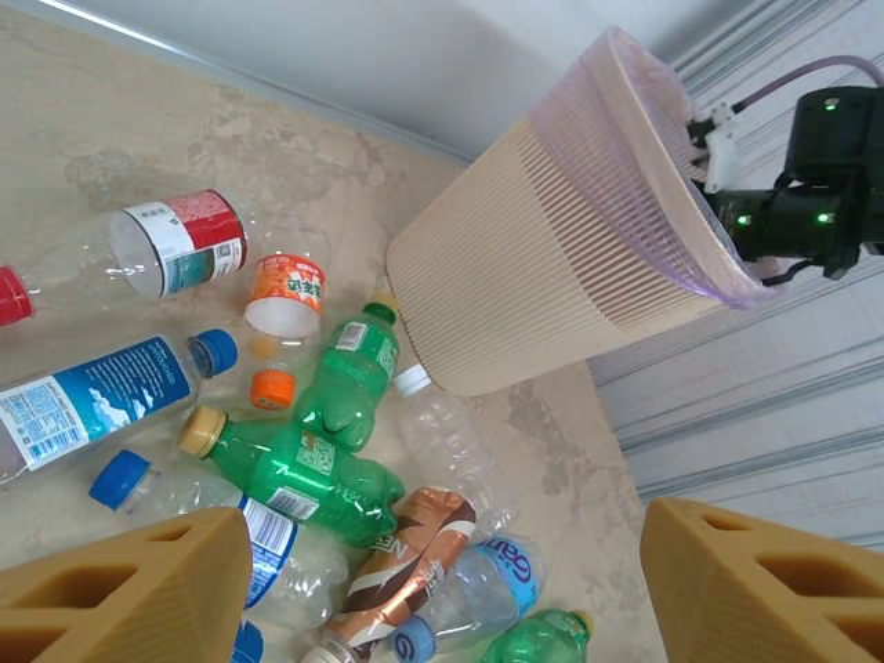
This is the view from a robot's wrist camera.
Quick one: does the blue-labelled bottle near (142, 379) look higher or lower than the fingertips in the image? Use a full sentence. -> The blue-labelled bottle near (142, 379) is higher in the image.
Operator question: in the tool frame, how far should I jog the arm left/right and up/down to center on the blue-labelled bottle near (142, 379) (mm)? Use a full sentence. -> The in-plane displacement from the gripper axis to the blue-labelled bottle near (142, 379) amounts to 169 millimetres left and 87 millimetres down.
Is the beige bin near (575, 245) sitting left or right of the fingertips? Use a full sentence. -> Compared with the jaws, the beige bin near (575, 245) is off to the right.
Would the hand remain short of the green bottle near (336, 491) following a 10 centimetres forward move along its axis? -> Yes
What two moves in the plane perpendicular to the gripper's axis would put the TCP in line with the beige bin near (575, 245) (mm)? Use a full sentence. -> The sideways and vertical offset from the gripper's axis to the beige bin near (575, 245) is 105 millimetres right and 54 millimetres down.
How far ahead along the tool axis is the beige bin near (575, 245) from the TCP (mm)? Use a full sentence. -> Measured along the approach axis, the fingertips are short of the beige bin near (575, 245) by 337 millimetres.
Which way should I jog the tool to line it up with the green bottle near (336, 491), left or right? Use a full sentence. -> In this image, the green bottle near (336, 491) sits on the gripper's left.
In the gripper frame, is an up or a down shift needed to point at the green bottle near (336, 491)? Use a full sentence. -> In the gripper frame, the vertical direction toward the green bottle near (336, 491) is down.
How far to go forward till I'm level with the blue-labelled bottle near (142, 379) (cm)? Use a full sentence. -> The forward offset of the blue-labelled bottle near (142, 379) from the gripper's fingertips along the tool axis is 19.0 centimetres.
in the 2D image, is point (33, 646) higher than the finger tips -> No.
